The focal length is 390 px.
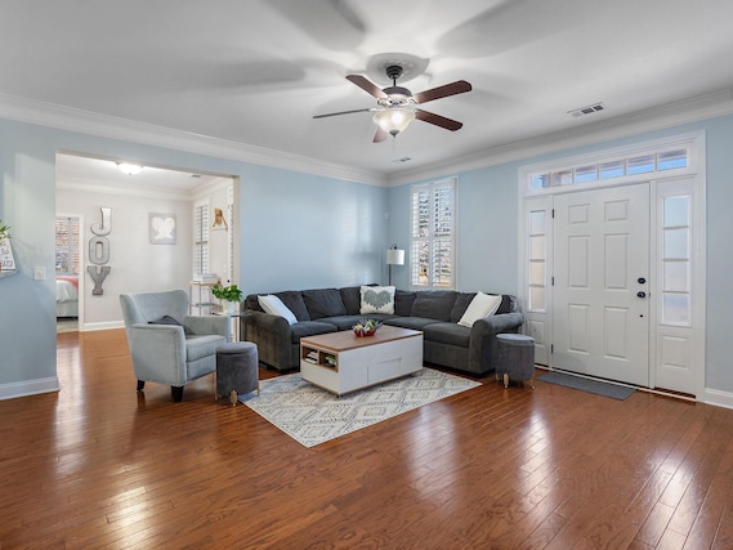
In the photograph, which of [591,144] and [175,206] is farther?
[175,206]

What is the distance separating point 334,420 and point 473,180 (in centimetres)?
394

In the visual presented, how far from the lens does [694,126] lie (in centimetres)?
380

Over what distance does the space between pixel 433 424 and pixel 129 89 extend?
12.7 feet

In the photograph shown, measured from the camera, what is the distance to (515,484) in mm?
2318

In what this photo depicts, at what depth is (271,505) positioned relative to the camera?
2084 mm

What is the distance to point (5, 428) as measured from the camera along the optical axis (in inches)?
115

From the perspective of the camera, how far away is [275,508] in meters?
2.06

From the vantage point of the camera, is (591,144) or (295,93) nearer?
(295,93)

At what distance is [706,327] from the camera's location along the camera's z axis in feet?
12.2

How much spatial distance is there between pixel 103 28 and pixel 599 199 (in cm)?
476

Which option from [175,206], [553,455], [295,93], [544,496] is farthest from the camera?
[175,206]

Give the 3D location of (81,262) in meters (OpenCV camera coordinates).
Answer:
(-5.31, -0.24, 7.12)

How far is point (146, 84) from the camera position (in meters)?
3.28

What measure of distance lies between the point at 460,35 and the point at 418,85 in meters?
0.79

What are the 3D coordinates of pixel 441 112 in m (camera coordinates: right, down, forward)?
(0.75, -1.64, 3.99)

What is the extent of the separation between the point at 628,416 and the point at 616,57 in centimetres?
287

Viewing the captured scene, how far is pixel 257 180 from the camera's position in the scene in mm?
5275

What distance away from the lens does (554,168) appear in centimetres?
480

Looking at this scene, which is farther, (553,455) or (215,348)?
(215,348)

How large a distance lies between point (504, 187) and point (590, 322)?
6.57 ft

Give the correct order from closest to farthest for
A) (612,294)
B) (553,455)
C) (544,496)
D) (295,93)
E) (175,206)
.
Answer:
(544,496) < (553,455) < (295,93) < (612,294) < (175,206)

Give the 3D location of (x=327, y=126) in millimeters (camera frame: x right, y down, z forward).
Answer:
(-439, -1660, 4371)
